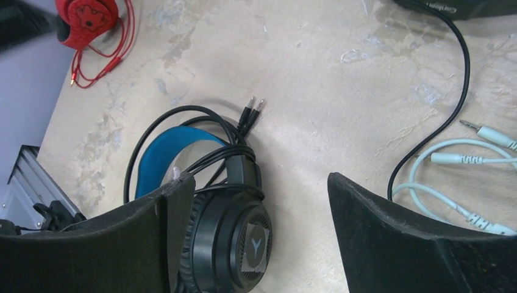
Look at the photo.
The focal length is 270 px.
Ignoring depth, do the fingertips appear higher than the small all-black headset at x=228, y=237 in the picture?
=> Yes.
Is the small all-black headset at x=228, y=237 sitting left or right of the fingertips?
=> To reach the small all-black headset at x=228, y=237, the hand has to go left.
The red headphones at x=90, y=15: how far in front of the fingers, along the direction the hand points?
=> The forward offset of the red headphones at x=90, y=15 from the gripper's fingertips along the tool axis is 347 millimetres.
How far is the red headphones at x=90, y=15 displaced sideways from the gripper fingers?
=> Relative to the jaws, the side-to-side position of the red headphones at x=90, y=15 is 274 millimetres left.
